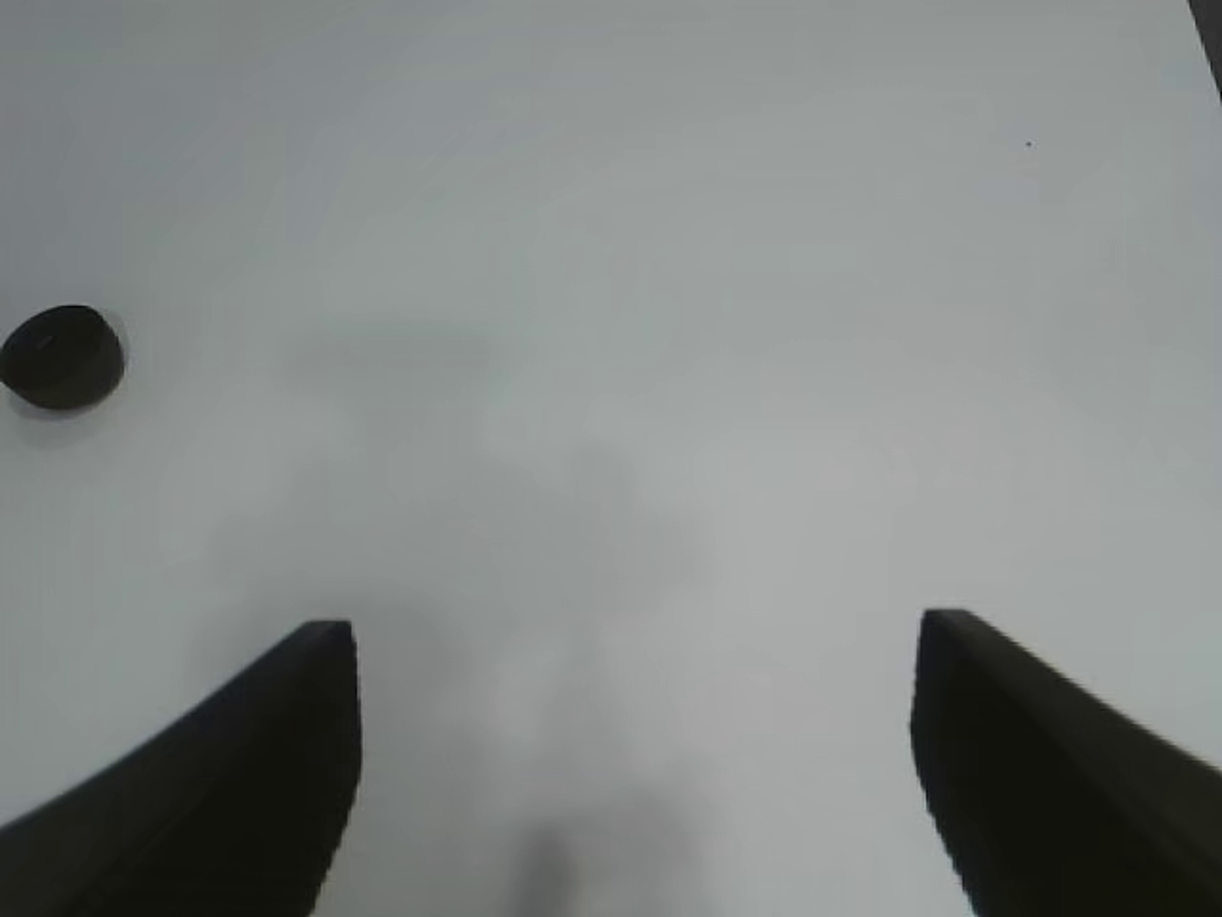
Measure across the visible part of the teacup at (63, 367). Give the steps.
Actual size ≈ 4.3 cm
Endpoints: (63, 306), (63, 411)
Apparent size = 411 - 306 = 105 px
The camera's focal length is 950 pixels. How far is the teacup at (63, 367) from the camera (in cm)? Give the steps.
Distance from the camera = focal length · actual size / apparent size = 950 · 4.3 / 105 = 38.9 cm
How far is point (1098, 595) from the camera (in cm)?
35.2
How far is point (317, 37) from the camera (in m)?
0.540
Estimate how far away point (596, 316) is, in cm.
42.9
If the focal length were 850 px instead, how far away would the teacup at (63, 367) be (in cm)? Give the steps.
Distance from the camera = focal length · actual size / apparent size = 850 · 4.3 / 105 = 34.8 cm
